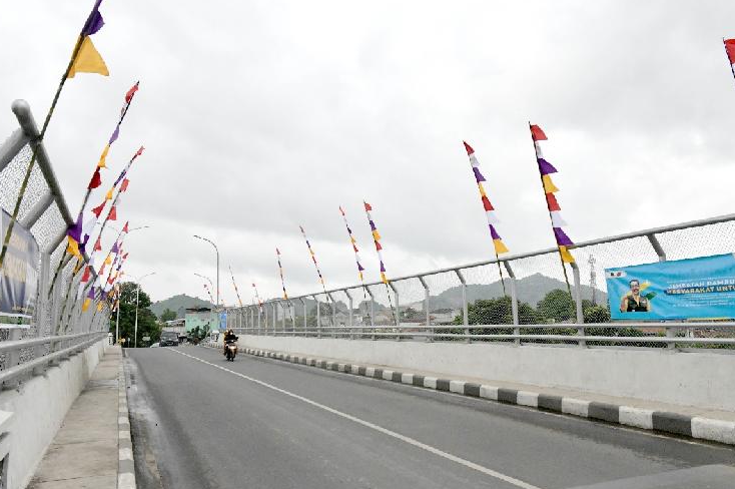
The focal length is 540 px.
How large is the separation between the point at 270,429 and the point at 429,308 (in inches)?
274

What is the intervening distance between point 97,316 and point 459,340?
52.2 ft

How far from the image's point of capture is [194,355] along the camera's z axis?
91.4 ft

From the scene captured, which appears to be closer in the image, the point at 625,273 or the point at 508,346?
the point at 625,273

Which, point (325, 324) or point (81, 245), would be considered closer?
point (81, 245)

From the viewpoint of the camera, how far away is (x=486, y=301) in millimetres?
11247

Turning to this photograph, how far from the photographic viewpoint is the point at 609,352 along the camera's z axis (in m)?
8.16

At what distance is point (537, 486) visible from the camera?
14.8ft

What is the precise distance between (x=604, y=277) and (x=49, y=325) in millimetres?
8176

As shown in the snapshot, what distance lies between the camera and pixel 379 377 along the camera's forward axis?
13726mm

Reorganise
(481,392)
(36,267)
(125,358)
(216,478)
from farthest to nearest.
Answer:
(125,358) > (481,392) > (36,267) > (216,478)

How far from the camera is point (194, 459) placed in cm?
578

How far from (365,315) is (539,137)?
26.8ft

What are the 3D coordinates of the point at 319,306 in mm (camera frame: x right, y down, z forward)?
(-1844, 2402, 21050)

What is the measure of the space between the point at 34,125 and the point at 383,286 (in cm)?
1222

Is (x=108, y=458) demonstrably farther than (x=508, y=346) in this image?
No

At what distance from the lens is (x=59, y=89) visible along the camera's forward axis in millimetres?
4244

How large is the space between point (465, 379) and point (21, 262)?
834cm

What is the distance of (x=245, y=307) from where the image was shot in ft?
110

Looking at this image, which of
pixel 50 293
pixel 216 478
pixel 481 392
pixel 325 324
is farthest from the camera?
pixel 325 324

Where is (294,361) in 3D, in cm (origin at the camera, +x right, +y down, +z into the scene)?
(-274, 441, 2041)

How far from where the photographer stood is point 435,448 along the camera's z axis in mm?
5881

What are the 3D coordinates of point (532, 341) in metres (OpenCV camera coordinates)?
(3.13, 1.84, 10.29)
